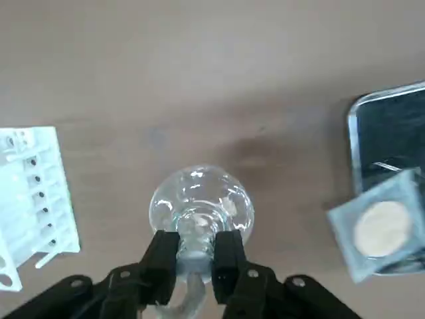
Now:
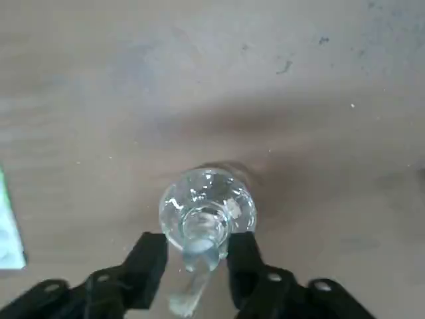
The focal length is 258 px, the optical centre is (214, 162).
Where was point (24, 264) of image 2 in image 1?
[79, 249]
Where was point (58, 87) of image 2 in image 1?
[108, 146]
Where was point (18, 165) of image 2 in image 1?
[81, 189]
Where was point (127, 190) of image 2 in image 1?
[146, 207]
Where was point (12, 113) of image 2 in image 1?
[79, 160]
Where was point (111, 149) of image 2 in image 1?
[138, 183]
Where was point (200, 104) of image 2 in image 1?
[191, 160]
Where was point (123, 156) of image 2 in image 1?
[145, 187]
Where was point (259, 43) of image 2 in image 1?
[226, 128]
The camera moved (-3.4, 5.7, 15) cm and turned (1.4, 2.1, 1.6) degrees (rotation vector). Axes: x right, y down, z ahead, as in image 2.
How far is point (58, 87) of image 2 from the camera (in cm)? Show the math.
Match in image 1: (108, 146)
Lens distortion: small
With the camera's turn undone = (108, 146) rotated by (-1.4, -2.1, -1.6) degrees = (97, 155)
Shift in y = 155 - 87 = 68 px
Pixels from centre = 155 - 162 = -7 px
Depth = (focal length * move down - pixels from centre * move ahead) / shift = (258 * 5.7 - (-7) * 15) / 68 = (1470.6 - (-105)) / 68 = 1575.6 / 68 = 23.2 cm
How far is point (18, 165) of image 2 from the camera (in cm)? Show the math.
Match in image 1: (81, 189)
Lens distortion: small
With the camera's turn undone = (81, 189) rotated by (-1.4, -2.1, -1.6) degrees = (69, 200)
Shift in x = 69 - 18 = 51 px
Pixels from centre = 69 - 214 = -145 px
Depth = (focal length * move right - pixels from centre * move ahead) / shift = (258 * (-3.4) - (-145) * 15) / 51 = (-877.2 - (-2175)) / 51 = 1297.8 / 51 = 25.4 cm
